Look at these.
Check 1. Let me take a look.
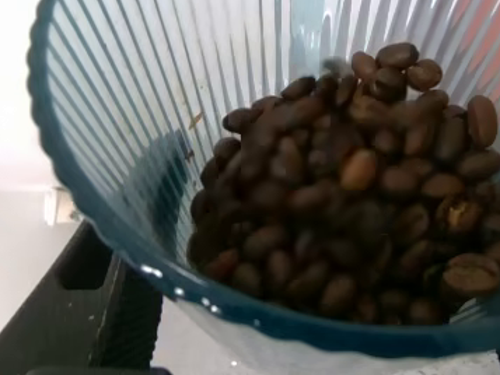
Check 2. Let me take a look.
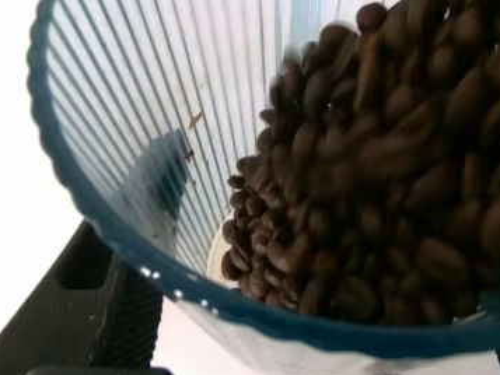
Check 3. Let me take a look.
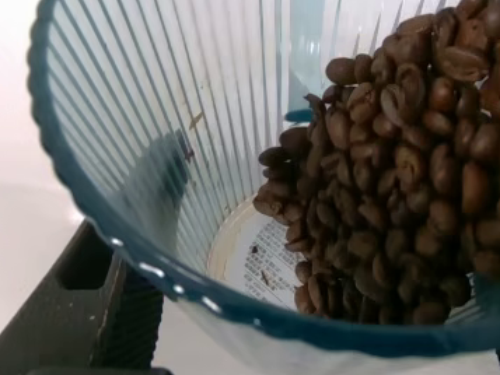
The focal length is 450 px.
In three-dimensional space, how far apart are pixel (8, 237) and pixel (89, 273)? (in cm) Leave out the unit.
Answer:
106.1
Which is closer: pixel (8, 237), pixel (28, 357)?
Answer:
pixel (28, 357)
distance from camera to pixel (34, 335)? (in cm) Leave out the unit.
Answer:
7.3
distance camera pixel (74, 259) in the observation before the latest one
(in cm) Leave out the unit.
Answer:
8.6
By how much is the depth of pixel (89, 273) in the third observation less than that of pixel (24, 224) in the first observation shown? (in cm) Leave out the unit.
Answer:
104.4
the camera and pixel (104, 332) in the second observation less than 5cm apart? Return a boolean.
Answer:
false
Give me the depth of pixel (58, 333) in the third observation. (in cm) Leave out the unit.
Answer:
7.3
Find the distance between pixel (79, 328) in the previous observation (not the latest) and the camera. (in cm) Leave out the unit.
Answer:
7.5
